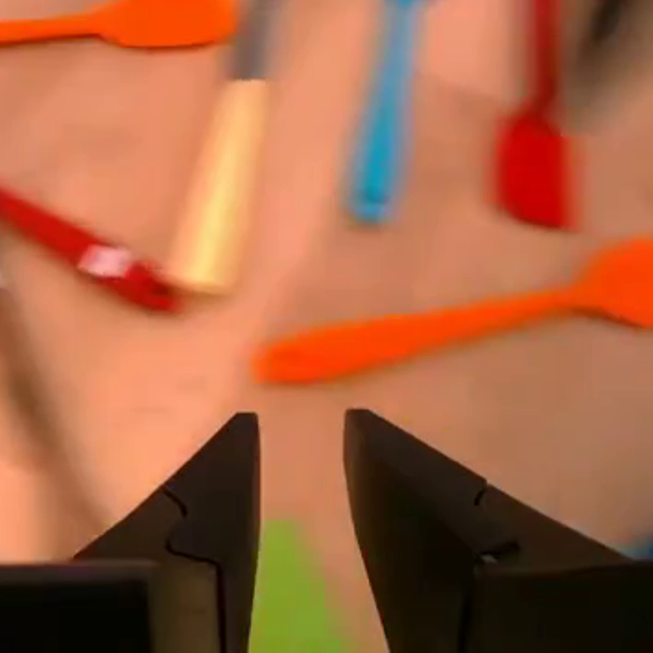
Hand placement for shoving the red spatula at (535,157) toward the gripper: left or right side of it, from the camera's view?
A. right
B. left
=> A
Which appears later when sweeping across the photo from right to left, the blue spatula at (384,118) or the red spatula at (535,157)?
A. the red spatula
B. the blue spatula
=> B
